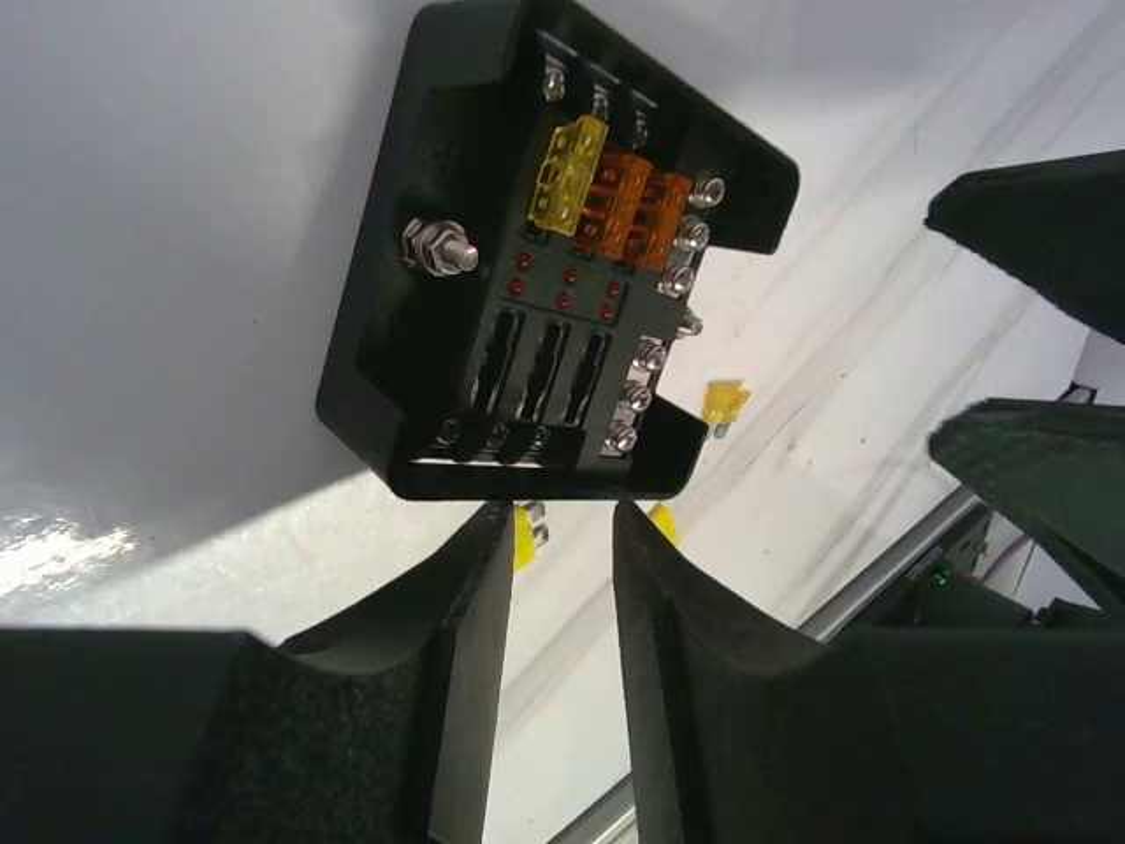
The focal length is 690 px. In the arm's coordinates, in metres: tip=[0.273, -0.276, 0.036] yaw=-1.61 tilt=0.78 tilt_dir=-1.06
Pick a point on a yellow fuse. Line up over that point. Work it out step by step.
Yellow fuse: at (565, 180)
Going straight down, the gripper lands at: (534, 507)
Error right in the image: about 0.007 m
Error up in the image: about 0.067 m
Image right, in the arm's axes = (cos(yaw), sin(yaw)) = (cos(-1.61), sin(-1.61)) = (-0.039, -0.999)
Image up, in the arm's axes = (-sin(yaw), cos(yaw)) = (0.999, -0.039)
Move = error right * image right + error up * image up = 0.007 * (-0.039, -0.999) + 0.067 * (0.999, -0.039) = (0.067, -0.010) m
Goal = tip + move = (0.273, -0.276) + (0.067, -0.010) = (0.340, -0.286) m
Length of the move = sqrt(0.067^2 + (-0.010)^2) = 0.068 m
Lined up to begin with (within 0.02 m)? 0.068 >= 0.02, so no
